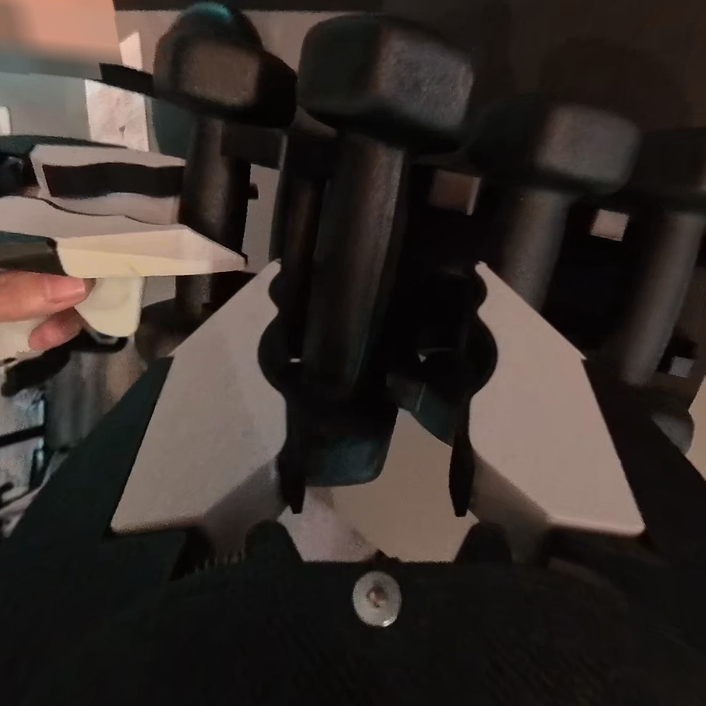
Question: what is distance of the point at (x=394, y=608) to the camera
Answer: Somewhere near 54 millimeters.

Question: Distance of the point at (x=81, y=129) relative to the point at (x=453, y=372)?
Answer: roughly 1033 millimeters

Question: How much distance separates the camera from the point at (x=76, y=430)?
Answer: Roughly 3156 millimeters from the viewpoint.

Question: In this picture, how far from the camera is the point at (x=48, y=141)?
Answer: 209 millimeters from the camera.

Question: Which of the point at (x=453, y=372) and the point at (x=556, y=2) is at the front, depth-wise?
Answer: The point at (x=453, y=372).

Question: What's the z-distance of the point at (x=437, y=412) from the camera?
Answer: About 147 millimeters.

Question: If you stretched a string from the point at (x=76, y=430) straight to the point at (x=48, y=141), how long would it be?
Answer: That's roughly 3472 millimeters.

